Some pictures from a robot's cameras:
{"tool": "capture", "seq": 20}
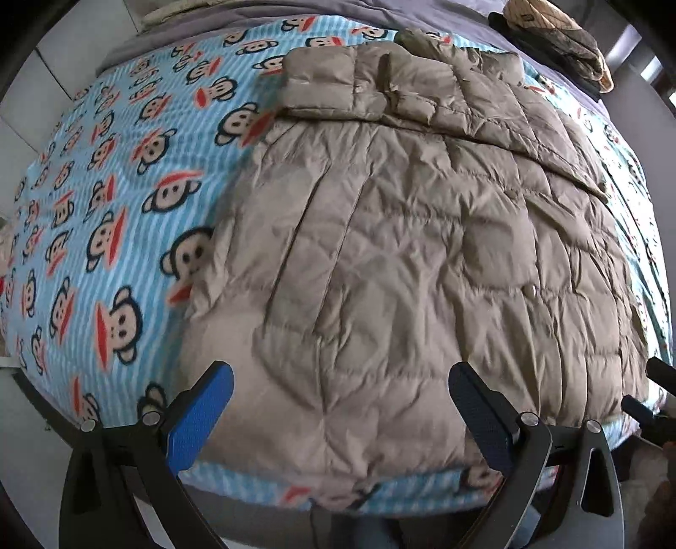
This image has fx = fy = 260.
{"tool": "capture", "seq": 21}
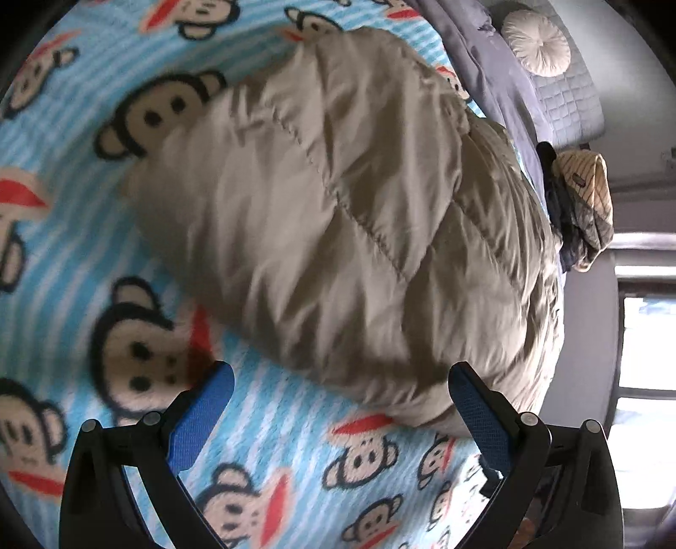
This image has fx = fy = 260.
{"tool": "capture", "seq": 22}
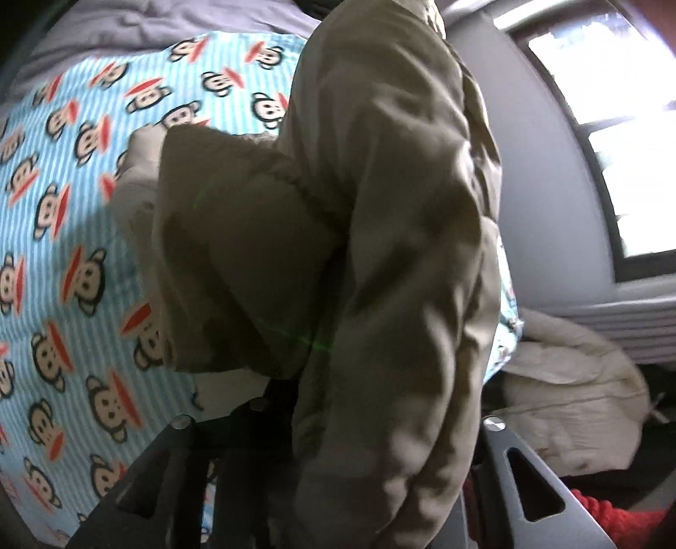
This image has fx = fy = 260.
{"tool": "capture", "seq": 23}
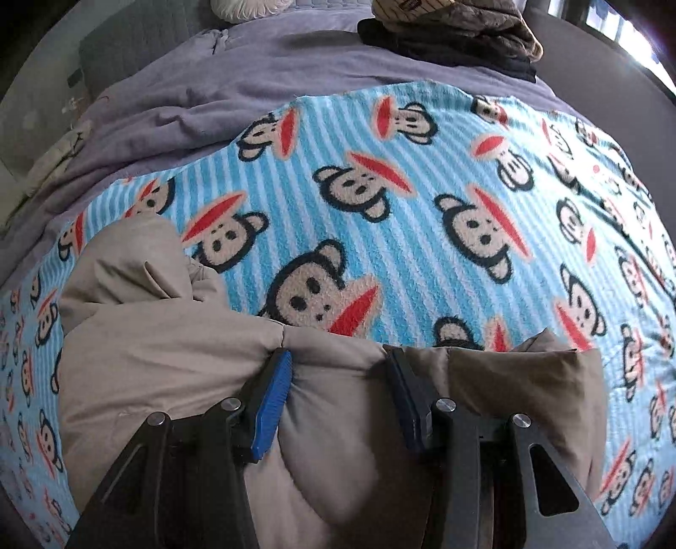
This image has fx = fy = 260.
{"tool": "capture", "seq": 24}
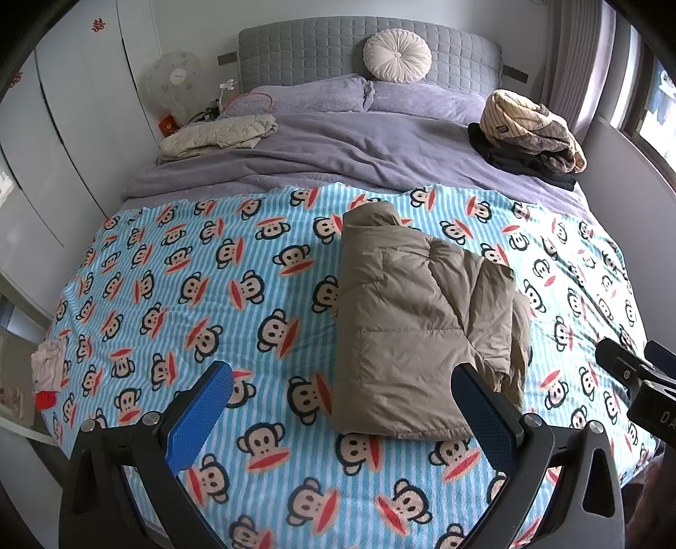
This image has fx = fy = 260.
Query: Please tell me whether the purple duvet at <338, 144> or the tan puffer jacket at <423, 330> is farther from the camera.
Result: The purple duvet.
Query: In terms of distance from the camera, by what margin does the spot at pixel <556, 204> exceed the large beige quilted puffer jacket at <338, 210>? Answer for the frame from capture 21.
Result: 0.444 m.
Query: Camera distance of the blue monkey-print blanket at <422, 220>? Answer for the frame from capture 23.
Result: 0.186 m.
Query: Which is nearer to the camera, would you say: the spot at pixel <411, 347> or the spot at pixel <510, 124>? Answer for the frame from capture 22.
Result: The spot at pixel <411, 347>.
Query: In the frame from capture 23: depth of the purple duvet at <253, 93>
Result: 0.287 m.
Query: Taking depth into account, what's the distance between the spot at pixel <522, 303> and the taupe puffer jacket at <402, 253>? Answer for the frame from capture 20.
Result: 0.116 m.
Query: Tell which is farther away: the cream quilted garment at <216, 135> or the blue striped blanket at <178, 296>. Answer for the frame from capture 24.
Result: The cream quilted garment.
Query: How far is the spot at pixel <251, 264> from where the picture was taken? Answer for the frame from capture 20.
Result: 0.189 m.
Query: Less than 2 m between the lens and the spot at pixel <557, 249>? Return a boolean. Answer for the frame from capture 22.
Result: True
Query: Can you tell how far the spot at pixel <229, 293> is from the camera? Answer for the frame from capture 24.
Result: 0.471 m.
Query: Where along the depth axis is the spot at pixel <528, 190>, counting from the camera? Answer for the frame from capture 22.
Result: 0.757 m.
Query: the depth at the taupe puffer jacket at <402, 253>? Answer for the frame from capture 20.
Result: 0.196 m.
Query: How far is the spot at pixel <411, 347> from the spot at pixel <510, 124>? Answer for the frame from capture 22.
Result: 1.166 m.
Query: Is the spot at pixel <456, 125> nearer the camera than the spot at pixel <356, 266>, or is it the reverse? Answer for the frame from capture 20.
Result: The spot at pixel <356, 266>.
